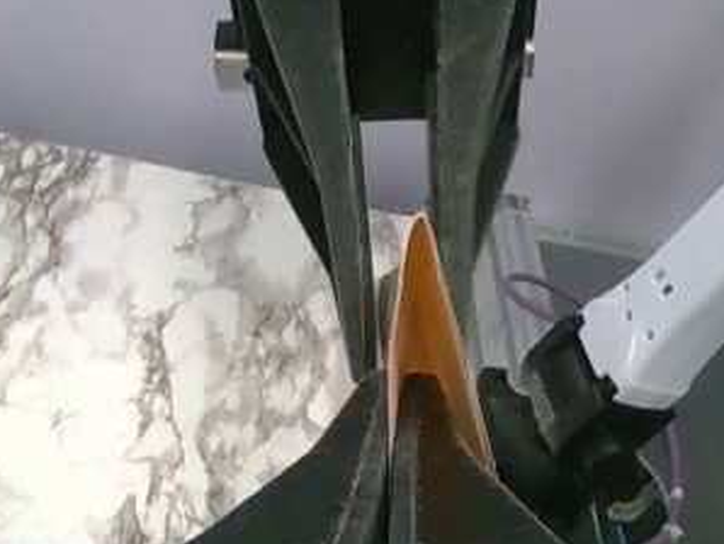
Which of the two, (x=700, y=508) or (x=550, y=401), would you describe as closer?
(x=550, y=401)

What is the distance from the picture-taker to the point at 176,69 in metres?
0.748

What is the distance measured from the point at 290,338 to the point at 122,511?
179 millimetres

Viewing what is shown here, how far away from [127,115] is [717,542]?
55.9 centimetres

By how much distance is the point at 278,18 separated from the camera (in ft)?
0.598

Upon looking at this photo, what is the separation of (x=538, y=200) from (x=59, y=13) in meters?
0.431

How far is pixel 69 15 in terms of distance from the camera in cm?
71.5

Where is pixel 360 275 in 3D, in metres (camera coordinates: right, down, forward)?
(0.000, 0.001, 0.191)

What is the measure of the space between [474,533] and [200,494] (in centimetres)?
52.7

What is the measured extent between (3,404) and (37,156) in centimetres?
22.7

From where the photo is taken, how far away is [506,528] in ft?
0.277

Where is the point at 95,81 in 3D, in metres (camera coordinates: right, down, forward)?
(-0.204, -0.147, 0.756)

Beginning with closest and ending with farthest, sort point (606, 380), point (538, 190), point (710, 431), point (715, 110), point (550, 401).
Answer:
point (606, 380)
point (550, 401)
point (710, 431)
point (715, 110)
point (538, 190)

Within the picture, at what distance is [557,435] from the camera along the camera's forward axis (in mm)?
559

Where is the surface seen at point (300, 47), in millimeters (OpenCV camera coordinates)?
(-12, -43, 184)

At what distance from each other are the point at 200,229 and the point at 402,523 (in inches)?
26.20

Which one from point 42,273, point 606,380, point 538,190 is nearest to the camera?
point 606,380

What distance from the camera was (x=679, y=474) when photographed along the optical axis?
2.288 ft

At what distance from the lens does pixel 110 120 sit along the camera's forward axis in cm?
78.3

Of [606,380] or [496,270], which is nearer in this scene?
[606,380]

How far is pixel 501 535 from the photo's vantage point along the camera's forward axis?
0.082 m

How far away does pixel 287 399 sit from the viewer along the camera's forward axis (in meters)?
0.653

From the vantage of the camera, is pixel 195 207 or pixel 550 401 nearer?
pixel 550 401
